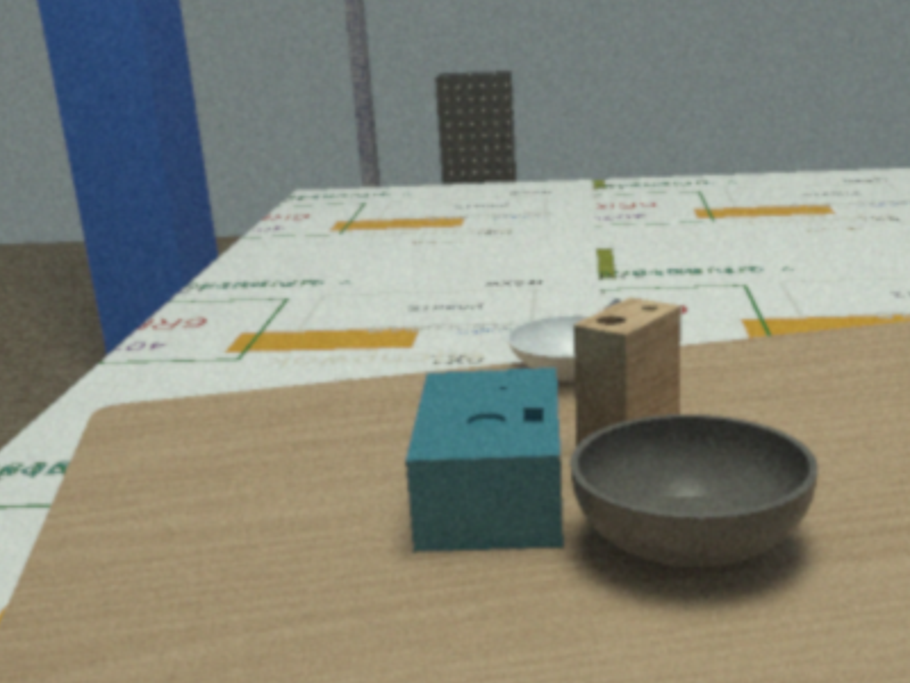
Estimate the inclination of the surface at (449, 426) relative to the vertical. About 90 degrees.
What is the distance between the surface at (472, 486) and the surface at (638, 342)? About 142 mm.
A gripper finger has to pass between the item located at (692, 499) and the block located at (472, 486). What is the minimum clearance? About 4 mm.
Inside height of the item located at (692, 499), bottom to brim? About 36 mm.
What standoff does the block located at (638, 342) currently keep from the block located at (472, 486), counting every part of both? About 10 mm.
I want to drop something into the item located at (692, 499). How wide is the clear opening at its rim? About 109 mm.
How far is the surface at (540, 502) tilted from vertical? About 0 degrees.
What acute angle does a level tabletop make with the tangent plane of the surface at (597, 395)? About 90 degrees.
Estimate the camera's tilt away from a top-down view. About 72 degrees.
